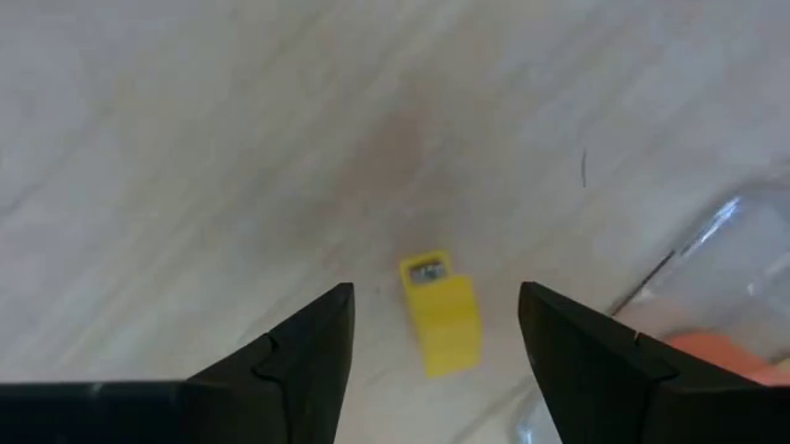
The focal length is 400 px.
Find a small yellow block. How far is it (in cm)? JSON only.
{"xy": [440, 291], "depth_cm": 13.4}
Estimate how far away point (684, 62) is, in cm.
11.9
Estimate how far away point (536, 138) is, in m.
0.120
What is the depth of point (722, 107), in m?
0.127
